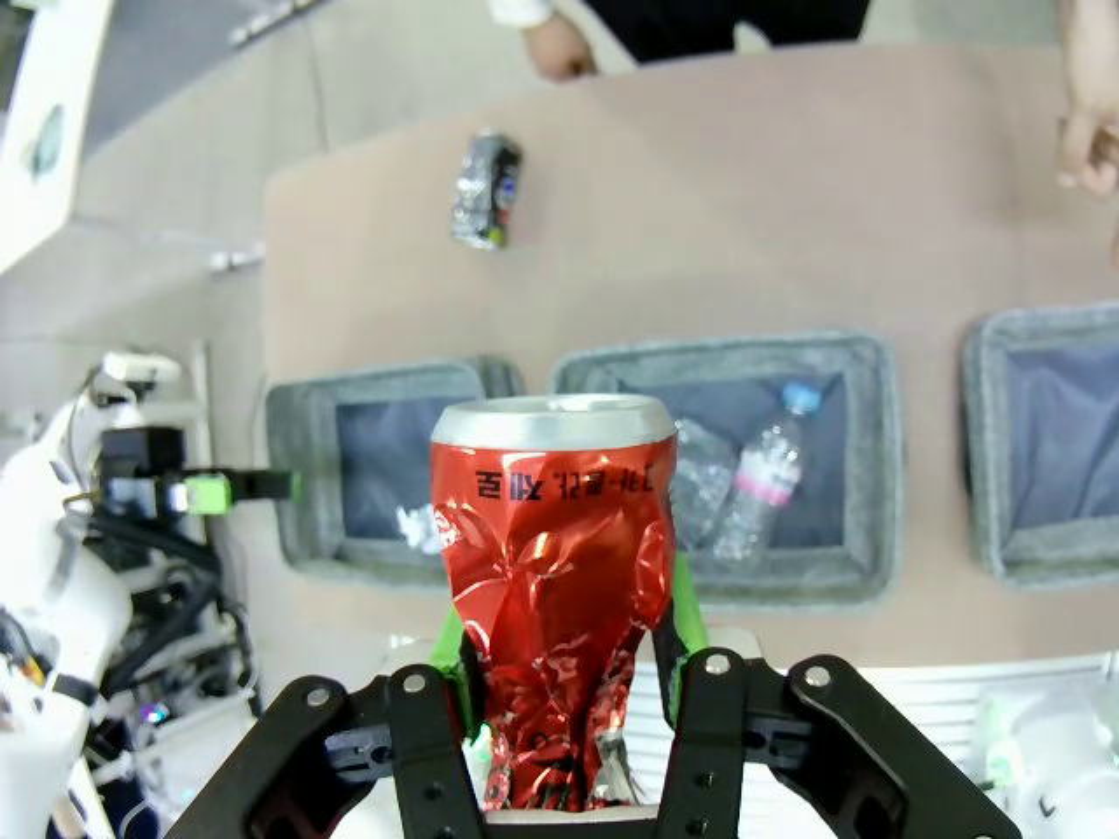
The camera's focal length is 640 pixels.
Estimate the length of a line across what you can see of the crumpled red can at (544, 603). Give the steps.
Real size ≈ 4.2 cm
Endpoints: (453, 603), (668, 603)
Size in the image = 668 − 453 = 215 px
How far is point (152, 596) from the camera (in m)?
1.795
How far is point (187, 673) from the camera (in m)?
2.051
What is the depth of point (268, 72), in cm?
197.7
